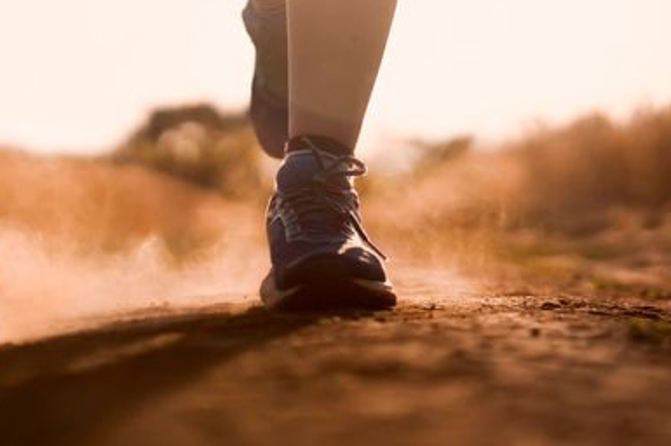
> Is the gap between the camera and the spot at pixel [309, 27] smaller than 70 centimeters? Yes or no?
No.
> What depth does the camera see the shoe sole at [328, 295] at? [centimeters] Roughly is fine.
Depth: 108 centimeters.
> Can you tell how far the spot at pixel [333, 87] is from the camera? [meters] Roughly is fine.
The depth is 1.15 meters.
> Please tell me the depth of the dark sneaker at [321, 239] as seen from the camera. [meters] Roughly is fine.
Maybe 1.12 meters.
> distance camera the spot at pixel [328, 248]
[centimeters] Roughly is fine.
110 centimeters, roughly.
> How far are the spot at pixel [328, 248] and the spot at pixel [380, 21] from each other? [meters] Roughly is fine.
Best guess: 0.19 meters.
